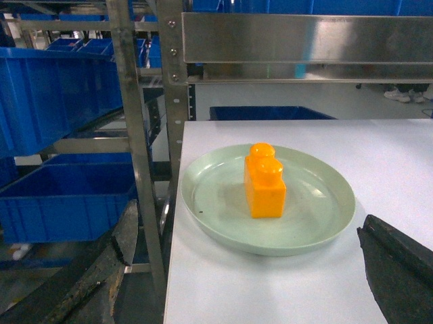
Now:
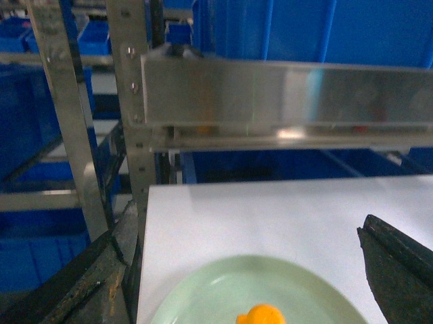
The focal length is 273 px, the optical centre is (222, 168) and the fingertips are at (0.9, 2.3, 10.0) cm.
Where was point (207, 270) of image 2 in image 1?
[227, 150]
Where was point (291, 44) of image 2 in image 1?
[285, 4]
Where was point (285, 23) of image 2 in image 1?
out of view
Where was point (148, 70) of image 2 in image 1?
[186, 21]
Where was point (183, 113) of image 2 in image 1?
[210, 54]
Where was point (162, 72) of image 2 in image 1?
[195, 22]
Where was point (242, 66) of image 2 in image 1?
[253, 16]
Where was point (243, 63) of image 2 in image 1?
[254, 14]
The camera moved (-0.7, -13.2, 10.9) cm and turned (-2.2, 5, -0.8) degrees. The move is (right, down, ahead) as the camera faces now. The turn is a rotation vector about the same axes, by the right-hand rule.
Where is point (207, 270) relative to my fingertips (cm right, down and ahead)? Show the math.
Match in image 1: (227, 150)
Lens distortion: small
Without the rotation = (227, 150) rotated by (2.2, -5, 0.8) degrees = (203, 139)
Disparity in y = 139 - 270 = -131 px
Pixels from centre = 139 - 168 = -29 px
Depth = (focal length · move down - pixels from centre · move ahead) / disparity = (273 · (-13.2) - (-29) · 10.9) / (-131) = (-3603.6 - (-316.1)) / (-131) = -3287.5 / (-131) = 25.1 cm
Right of the camera = (x - centre x) · depth / focal length = (207 - 222) · 25.1 / 273 = -1.4 cm
Down from the camera = (y - centre y) · depth / focal length = (270 - 168) · 25.1 / 273 = 9.4 cm
Offset = (right, down, depth) - fingertips = (-1.4, 9.4, 25.1) - (0.9, 2.3, 10.0) = (-2.3, 7.1, 15.1) cm
Between the fingers? no
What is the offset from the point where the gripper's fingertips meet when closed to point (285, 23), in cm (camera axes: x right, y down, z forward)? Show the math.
Match in image 1: out of view, so can't triangulate
Depth by eye ≈ 27.5 cm
Right of the camera ≈ 6.5 cm
Down from the camera ≈ -14.8 cm
Offset = (right, down, depth) - fingertips = (6.5, -14.8, 27.5) - (0.9, 2.3, 10.0) = (5.6, -17.1, 17.5) cm
Between the fingers? no
